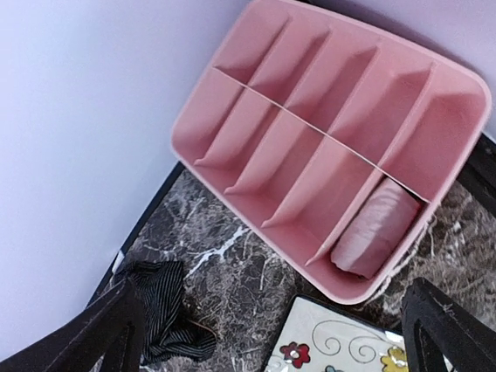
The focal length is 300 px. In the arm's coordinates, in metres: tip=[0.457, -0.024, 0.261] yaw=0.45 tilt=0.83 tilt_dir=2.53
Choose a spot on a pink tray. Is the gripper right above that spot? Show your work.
Pink tray: at (313, 105)
Going straight down, the gripper lands at: (372, 262)
Offset right in the picture ≈ -0.057 m
Offset up in the picture ≈ 0.175 m
Picture right, in the arm's axes = (cos(yaw), sin(yaw)) = (cos(0.45), sin(0.45)) = (0.900, 0.435)
Picture up, in the arm's axes = (-sin(yaw), cos(yaw)) = (-0.435, 0.900)
Move = offset right × picture right + offset up × picture up = -0.057 × (0.900, 0.435) + 0.175 × (-0.435, 0.900) = (-0.127, 0.133) m
New position = tip + move = (0.457, -0.024) + (-0.127, 0.133) = (0.330, 0.109) m
Distance to move = √((-0.127)² + 0.133²) = 0.184 m
Lined up (within 0.02 m)? 0.184 ≥ 0.02, so no
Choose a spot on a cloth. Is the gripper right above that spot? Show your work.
Cloth: at (171, 334)
Going straight down, the gripper lands at: (372, 262)
Offset right in the picture ≈ -0.290 m
Offset up in the picture ≈ -0.127 m
Picture right, in the arm's axes = (cos(yaw), sin(yaw)) = (cos(0.45), sin(0.45)) = (0.900, 0.435)
Picture up, in the arm's axes = (-sin(yaw), cos(yaw)) = (-0.435, 0.900)
Move = offset right × picture right + offset up × picture up = -0.290 × (0.900, 0.435) + (-0.127) × (-0.435, 0.900) = (-0.206, -0.240) m
New position = tip + move = (0.457, -0.024) + (-0.206, -0.240) = (0.251, -0.264) m
Distance to move = √((-0.206)² + (-0.240)²) = 0.316 m
Lined up (within 0.02 m)? 0.316 ≥ 0.02, so no
